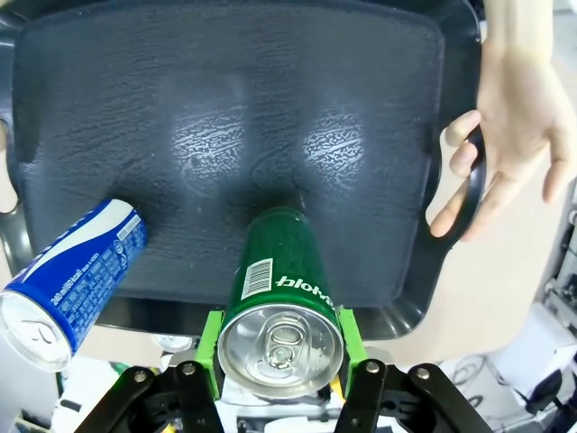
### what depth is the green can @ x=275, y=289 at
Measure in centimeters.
12.3 cm

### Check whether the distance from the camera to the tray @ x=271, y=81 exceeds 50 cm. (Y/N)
N

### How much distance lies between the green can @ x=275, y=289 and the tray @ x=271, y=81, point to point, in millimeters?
195 mm

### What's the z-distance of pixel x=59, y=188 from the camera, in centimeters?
27.2 cm

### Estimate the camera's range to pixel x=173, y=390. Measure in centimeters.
9.1 cm

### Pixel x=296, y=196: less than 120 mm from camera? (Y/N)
N

